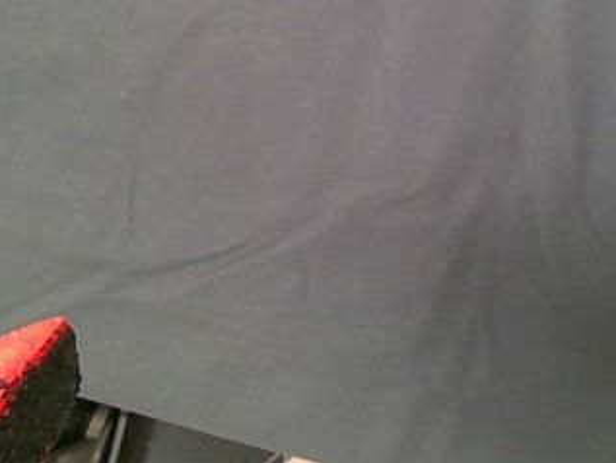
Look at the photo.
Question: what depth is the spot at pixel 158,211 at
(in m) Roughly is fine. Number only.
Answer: 0.34

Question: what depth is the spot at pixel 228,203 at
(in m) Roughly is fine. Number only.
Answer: 0.34

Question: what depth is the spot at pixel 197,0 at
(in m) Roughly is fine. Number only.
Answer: 0.31

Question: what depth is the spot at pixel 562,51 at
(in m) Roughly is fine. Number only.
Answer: 0.30

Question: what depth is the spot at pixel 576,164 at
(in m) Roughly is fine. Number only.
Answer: 0.32

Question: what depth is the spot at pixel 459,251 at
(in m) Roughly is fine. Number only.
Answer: 0.34

